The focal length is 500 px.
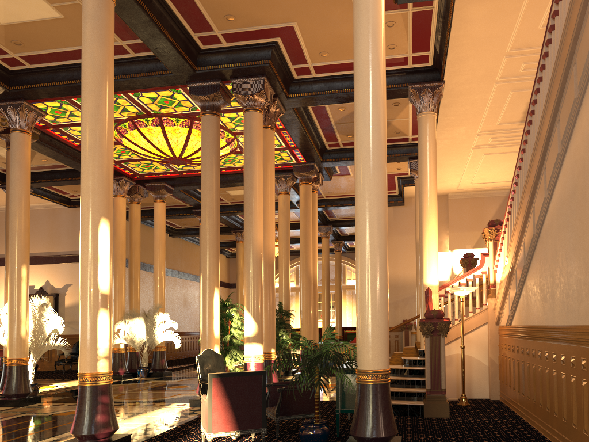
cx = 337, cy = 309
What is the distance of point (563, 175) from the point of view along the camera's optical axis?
5.23 meters

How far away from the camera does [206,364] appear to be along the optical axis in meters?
7.47

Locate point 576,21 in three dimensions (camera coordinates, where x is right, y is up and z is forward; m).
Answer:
(2.18, 2.64, 4.57)

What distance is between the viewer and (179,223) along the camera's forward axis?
73.8ft

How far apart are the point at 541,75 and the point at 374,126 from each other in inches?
88.7

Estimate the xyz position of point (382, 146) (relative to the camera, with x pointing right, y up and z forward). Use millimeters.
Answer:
(488, 1735, 5304)

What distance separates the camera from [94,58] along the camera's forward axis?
19.0ft

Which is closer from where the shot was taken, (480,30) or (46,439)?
(46,439)

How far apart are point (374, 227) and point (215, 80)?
18.5 feet

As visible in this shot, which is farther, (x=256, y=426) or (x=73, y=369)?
(x=73, y=369)

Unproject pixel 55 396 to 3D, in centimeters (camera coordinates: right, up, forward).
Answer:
(-604, -189, 1090)

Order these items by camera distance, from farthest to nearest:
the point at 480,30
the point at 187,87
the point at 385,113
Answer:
1. the point at 187,87
2. the point at 480,30
3. the point at 385,113

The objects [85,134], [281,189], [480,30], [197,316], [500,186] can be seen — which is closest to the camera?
[85,134]

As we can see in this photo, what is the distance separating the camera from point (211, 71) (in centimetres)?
873

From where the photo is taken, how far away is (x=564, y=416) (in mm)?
5252

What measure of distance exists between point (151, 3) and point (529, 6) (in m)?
5.72

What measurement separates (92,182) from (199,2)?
3542mm

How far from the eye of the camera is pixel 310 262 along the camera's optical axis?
45.2ft

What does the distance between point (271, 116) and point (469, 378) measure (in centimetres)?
640

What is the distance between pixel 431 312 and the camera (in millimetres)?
7569

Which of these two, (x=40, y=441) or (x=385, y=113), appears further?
(x=40, y=441)

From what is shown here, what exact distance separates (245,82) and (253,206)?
2238mm

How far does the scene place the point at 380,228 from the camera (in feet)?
17.2
